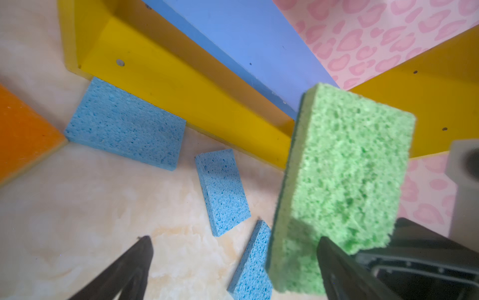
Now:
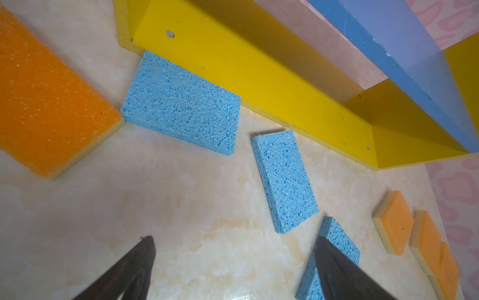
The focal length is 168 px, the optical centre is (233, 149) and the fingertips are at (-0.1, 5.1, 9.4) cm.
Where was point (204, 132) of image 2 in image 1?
[148, 151]
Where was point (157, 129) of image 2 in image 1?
[101, 148]
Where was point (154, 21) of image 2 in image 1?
[105, 50]
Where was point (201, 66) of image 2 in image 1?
[150, 92]
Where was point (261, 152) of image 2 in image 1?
[202, 168]
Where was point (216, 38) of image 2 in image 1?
[166, 67]
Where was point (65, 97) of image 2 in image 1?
[4, 121]
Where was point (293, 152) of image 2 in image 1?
[231, 167]
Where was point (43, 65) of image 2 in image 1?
out of view
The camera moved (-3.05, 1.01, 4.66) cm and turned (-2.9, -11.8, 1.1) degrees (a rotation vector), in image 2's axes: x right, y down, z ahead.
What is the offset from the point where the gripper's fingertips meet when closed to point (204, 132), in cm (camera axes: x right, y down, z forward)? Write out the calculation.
Match in image 1: (148, 151)
Lens distortion: small
With the camera's turn undone = (148, 151) rotated by (2.9, 11.8, -1.1) degrees = (188, 144)
Disparity in x = 188 - 204 = -16 px
Pixels from centre = 188 - 233 = -45 px
Depth = (focal length · move right - pixels from centre · move ahead) / disparity = (168 · (-3.05) - (-45) · 4.66) / (-16) = (-512.4 - (-209.7)) / (-16) = -302.7 / (-16) = 18.9 cm
Right of the camera = (x - centre x) · depth / focal length = (204 - 233) · 18.9 / 168 = -3.3 cm
Down from the camera = (y - centre y) · depth / focal length = (132 - 149) · 18.9 / 168 = -1.9 cm
Offset = (right, down, depth) - fingertips = (-3.3, -1.9, 18.9) - (-0.1, 5.1, 9.4) = (-3.2, -7.0, 9.5) cm
Is that point where the fingertips would close? no
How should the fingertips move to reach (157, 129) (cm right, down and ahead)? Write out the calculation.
Match in image 1: (101, 148)
Lens distortion: small, but non-square pixels can throw off triangulation
Estimated depth ≈ 17.3 cm
Right of the camera = (x - centre x) · depth / focal length = (157 - 233) · 17.3 / 168 = -7.8 cm
Down from the camera = (y - centre y) · depth / focal length = (129 - 149) · 17.3 / 168 = -2.1 cm
Offset = (right, down, depth) - fingertips = (-7.8, -2.1, 17.3) - (-0.1, 5.1, 9.4) = (-7.7, -7.2, 7.9) cm
Is that point where the fingertips would close? no
